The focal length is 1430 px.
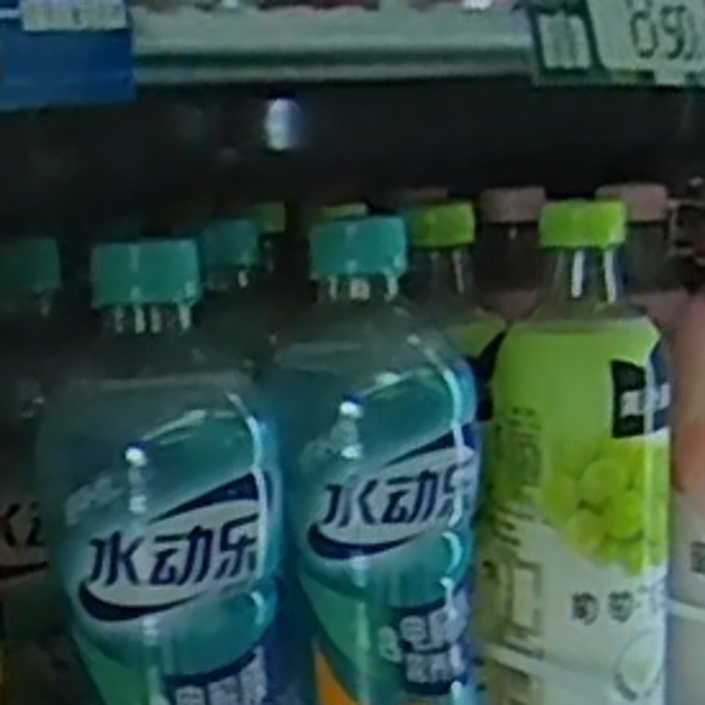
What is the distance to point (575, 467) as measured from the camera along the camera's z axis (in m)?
0.512

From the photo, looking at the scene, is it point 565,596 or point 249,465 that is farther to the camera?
point 565,596

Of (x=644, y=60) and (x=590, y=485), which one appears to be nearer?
(x=644, y=60)

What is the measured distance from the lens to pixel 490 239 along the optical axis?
675 millimetres

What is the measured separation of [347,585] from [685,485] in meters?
0.180

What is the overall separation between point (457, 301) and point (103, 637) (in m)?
0.225

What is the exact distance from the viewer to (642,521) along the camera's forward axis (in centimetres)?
51.6

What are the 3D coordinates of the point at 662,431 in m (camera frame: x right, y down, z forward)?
(0.110, 0.029, 0.521)

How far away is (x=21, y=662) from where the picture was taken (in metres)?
0.453

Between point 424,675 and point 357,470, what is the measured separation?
0.073m

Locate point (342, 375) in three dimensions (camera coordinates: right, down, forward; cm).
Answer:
(-0.3, 0.8, 46.6)

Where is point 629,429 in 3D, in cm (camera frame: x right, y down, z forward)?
(9.7, 2.8, 51.3)

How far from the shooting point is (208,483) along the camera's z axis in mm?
404

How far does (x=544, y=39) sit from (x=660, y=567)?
0.753 feet

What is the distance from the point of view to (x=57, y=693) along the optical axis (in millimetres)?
453

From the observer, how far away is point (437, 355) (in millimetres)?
460

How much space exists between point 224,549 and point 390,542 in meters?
0.072

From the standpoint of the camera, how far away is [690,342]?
22.11 inches

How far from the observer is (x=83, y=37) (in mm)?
287

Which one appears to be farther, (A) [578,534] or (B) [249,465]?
(A) [578,534]
